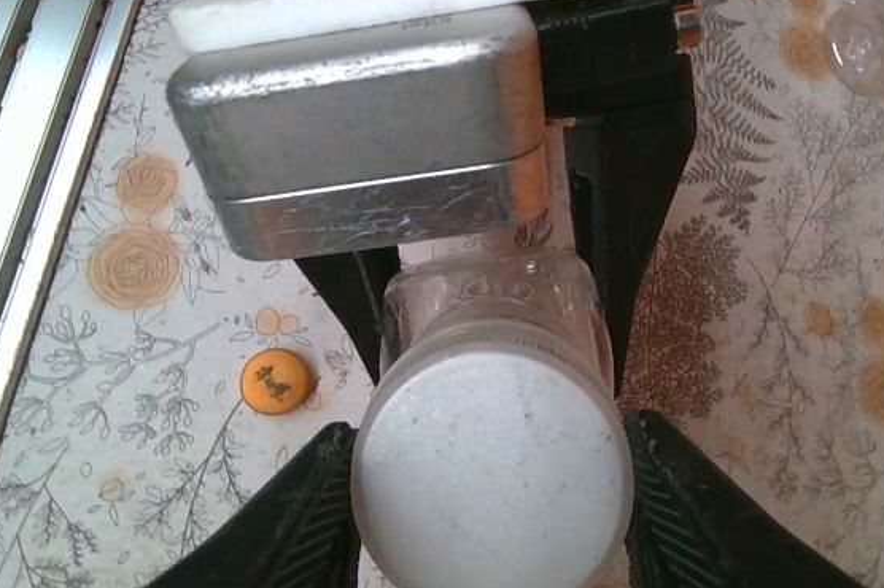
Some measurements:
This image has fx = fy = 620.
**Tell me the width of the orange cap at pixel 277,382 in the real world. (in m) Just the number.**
0.030

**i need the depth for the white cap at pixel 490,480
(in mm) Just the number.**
80

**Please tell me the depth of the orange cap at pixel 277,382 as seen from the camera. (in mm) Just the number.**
274

